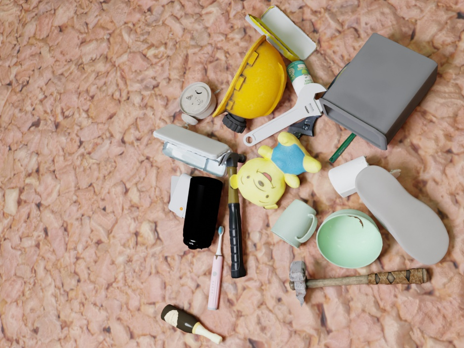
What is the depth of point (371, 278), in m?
1.038
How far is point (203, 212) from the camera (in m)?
1.173
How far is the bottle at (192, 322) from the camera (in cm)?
120.8
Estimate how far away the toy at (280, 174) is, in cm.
118.0
